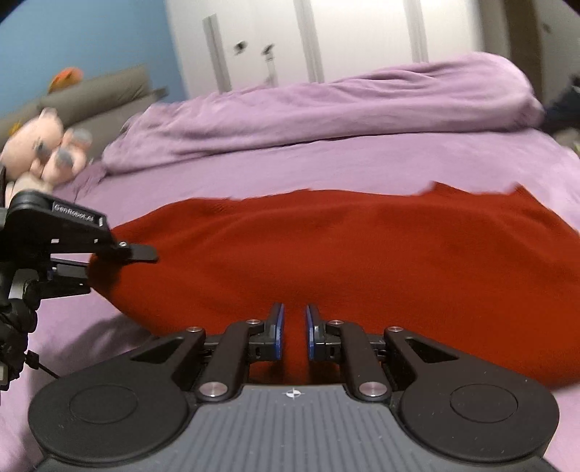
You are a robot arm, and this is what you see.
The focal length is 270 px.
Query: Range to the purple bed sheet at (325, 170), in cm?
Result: 44.0 cm
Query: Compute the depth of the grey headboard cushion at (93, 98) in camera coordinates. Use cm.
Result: 103.1 cm
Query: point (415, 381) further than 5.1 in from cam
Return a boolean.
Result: False
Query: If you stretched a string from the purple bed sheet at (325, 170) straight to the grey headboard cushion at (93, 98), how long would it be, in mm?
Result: 1487 mm
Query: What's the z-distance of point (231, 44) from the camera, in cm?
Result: 169.2 cm
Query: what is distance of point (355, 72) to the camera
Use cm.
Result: 162.4 cm
